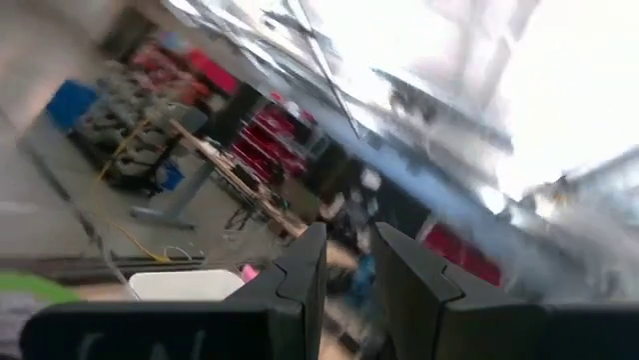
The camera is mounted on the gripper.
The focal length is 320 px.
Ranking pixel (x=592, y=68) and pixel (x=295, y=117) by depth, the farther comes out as pixel (x=295, y=117).
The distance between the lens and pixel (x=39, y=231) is 1.73 metres.
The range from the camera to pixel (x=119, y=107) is 2.95 metres.
